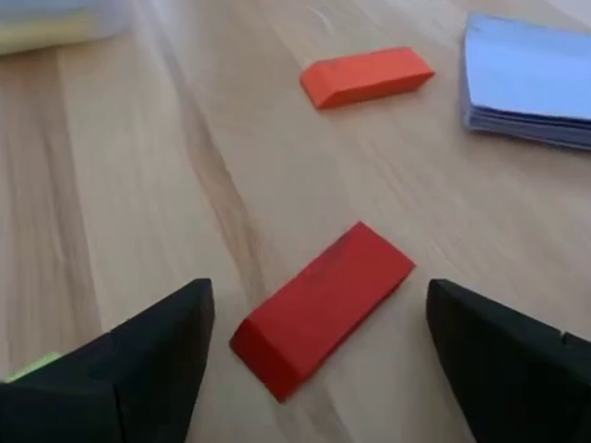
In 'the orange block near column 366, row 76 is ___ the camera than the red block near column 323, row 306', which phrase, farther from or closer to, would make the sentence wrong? closer to
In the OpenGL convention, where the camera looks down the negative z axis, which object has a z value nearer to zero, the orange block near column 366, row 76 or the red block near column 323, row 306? the red block
